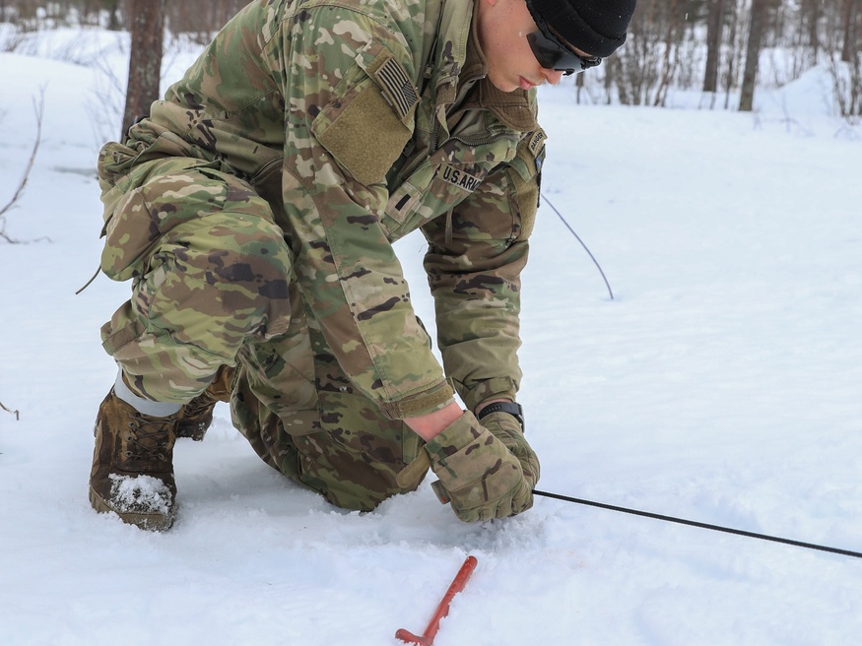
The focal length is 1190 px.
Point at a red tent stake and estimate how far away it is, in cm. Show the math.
Location: (440, 608)
Edge pixels: (413, 644), (475, 559)
Span in the image = √((475 − 413)² + (644 − 559)²) = 105 px
Real span ≈ 13.0 cm
Depth = focal length × real span / span in the image = 1190 × 13.0 / 105 = 147.3 cm
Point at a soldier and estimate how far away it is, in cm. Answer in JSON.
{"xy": [330, 212], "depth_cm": 160.4}
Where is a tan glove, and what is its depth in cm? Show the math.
Location: (477, 472)
Edge pixels: (442, 431), (513, 513)
Span in the image = √((513 − 442)² + (513 − 431)²) = 108 px
Real span ≈ 14.6 cm
Depth = focal length × real span / span in the image = 1190 × 14.6 / 108 = 160.9 cm
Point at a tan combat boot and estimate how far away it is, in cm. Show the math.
Location: (134, 465)
Edge pixels: (113, 391), (145, 529)
Span in the image = √((145 − 113)² + (529 − 391)²) = 142 px
Real span ≈ 20.5 cm
Depth = focal length × real span / span in the image = 1190 × 20.5 / 142 = 171.8 cm
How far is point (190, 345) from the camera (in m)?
1.63
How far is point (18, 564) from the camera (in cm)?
154.4
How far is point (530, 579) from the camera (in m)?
1.56
